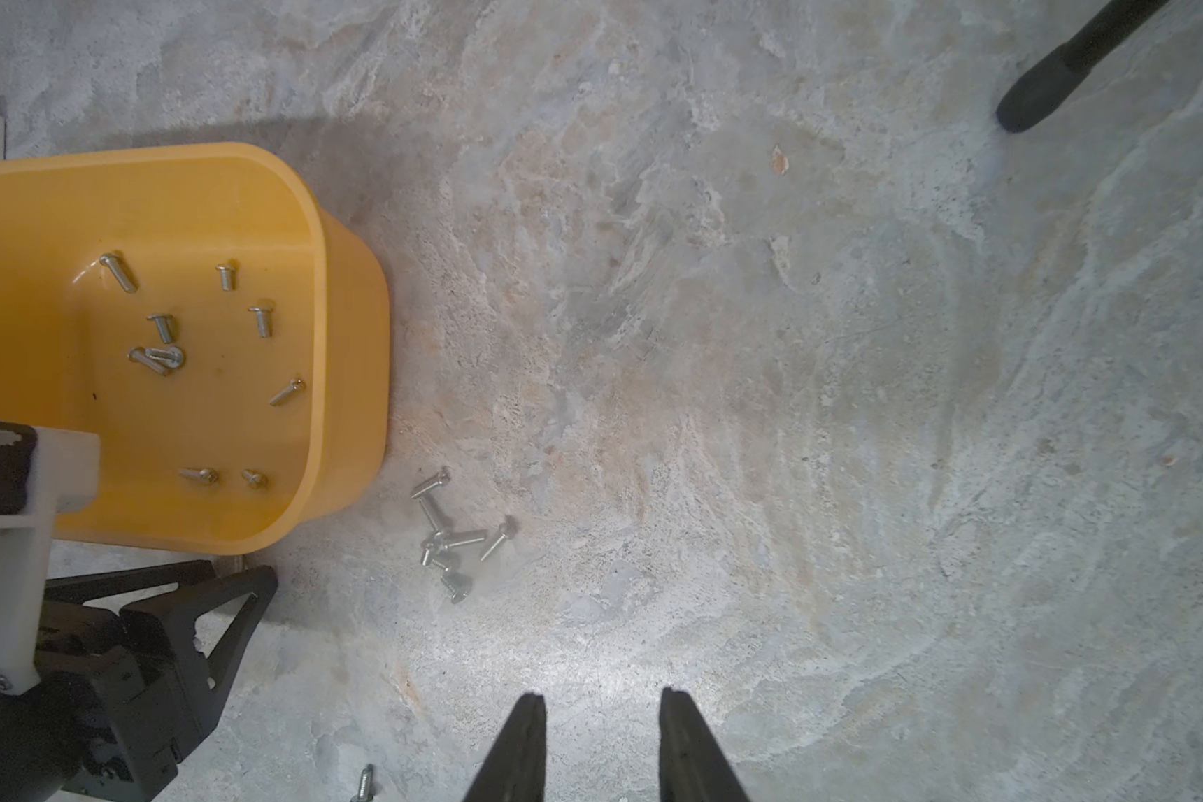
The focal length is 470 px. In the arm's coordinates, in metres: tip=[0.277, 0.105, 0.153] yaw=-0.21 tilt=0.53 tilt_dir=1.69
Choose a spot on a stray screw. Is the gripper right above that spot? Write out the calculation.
Stray screw: pixel (438, 479)
Where the gripper would land: (659, 560)
Offset right in the image ≈ -0.119 m
Offset up in the image ≈ 0.037 m
Image right, in the arm's axes = (cos(yaw), sin(yaw)) = (cos(-0.21), sin(-0.21)) = (0.978, -0.208)
Image up, in the arm's axes = (-sin(yaw), cos(yaw)) = (0.208, 0.978)
Move = offset right × image right + offset up × image up = -0.119 × (0.978, -0.208) + 0.037 × (0.208, 0.978) = (-0.109, 0.061) m
Goal = tip + move = (0.277, 0.105) + (-0.109, 0.061) = (0.168, 0.166) m
Length of the move = √((-0.109)² + 0.061²) = 0.125 m
Lined up (within 0.02 m)? 0.125 ≥ 0.02, so no
